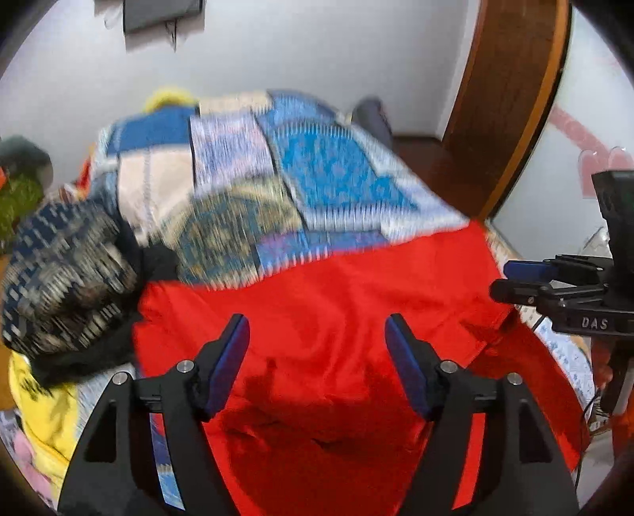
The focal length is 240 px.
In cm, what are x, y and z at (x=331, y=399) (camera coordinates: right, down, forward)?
(1.1, 11.2, 16.6)

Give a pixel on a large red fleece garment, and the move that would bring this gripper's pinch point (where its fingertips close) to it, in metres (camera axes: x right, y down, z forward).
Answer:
(337, 294), offset (0.019, 0.002, 0.098)

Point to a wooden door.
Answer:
[510,99]

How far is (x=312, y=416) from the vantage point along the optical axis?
0.504ft

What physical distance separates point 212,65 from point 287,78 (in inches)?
17.02

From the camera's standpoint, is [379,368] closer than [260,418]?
No

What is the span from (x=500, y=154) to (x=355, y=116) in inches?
44.15

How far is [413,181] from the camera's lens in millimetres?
532

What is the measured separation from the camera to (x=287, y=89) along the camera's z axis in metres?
1.149

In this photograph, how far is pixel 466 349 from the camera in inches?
7.35

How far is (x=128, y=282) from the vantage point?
0.189 m

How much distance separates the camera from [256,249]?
289mm

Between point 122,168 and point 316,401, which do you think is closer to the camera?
point 316,401

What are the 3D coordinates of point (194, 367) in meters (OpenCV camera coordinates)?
(-0.043, 0.039, 0.070)

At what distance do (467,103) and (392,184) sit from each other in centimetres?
172.9

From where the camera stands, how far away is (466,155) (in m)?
1.610

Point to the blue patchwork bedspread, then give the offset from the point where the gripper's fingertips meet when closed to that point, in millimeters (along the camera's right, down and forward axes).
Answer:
(317, 175), offset (-1, -187, 316)

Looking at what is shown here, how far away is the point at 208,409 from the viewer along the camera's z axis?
0.199ft

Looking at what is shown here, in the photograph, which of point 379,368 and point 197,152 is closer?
point 379,368

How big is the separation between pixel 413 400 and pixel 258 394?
129 millimetres
